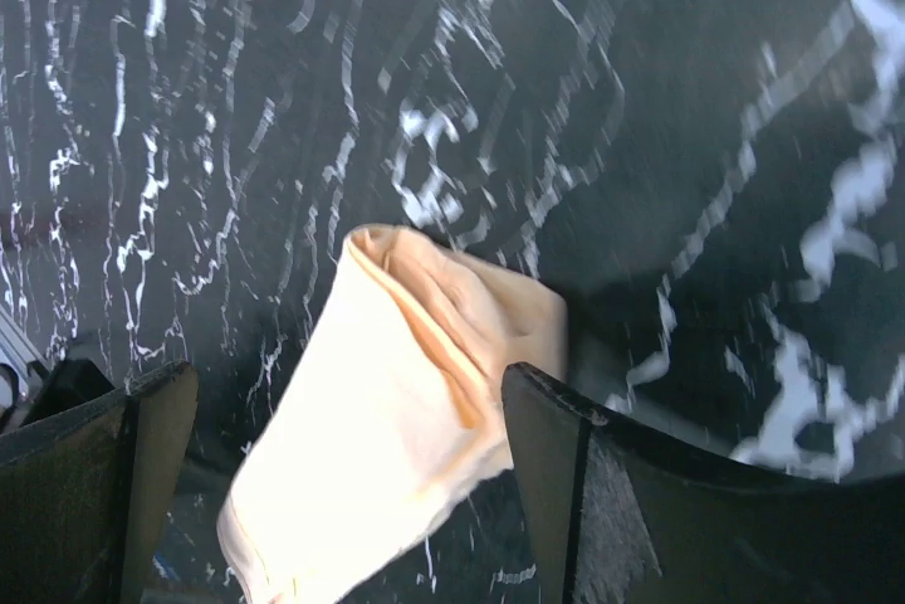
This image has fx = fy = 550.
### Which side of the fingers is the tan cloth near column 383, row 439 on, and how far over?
11 millimetres right, approximately.

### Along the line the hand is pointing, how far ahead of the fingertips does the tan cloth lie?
The tan cloth is 17 millimetres ahead.

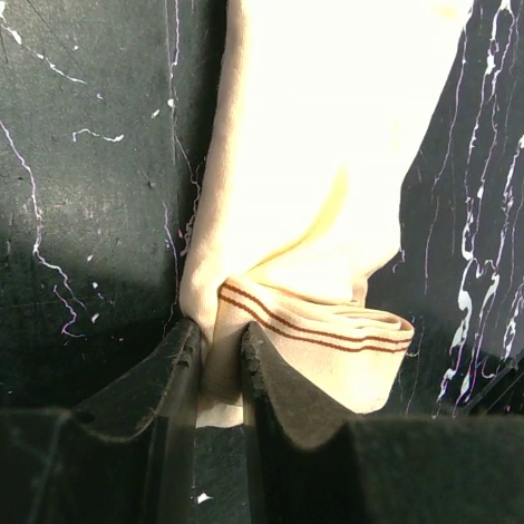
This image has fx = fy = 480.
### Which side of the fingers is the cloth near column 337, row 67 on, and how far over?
37 millimetres right, approximately.

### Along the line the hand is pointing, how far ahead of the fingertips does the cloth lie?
The cloth is 63 millimetres ahead.

